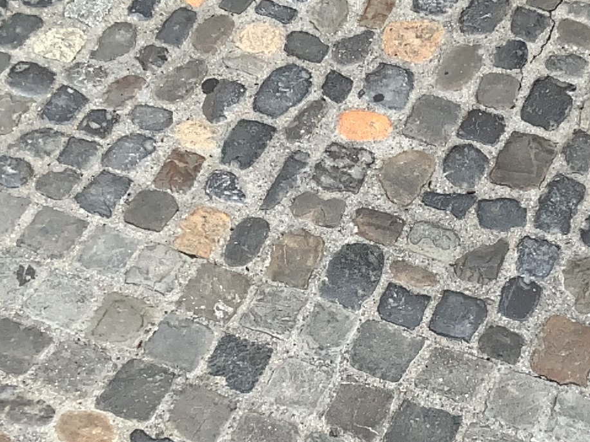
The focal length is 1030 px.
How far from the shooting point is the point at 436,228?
5.77 feet

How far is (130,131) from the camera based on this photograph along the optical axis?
1949 millimetres

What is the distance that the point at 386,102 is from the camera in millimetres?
1952

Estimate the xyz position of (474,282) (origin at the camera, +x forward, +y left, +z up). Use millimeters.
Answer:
(1686, -298, -101)

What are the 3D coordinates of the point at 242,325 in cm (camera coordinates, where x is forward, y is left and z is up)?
(168, 9, -17)

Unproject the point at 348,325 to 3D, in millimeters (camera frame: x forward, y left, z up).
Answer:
(1657, -87, -169)

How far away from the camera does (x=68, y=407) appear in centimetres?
159

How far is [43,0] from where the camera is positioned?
219 centimetres

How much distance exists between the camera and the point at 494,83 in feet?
6.46

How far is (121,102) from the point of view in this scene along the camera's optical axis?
6.55 feet

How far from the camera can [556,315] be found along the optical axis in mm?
1638

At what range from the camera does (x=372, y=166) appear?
1.86 metres

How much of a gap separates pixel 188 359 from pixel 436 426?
41cm
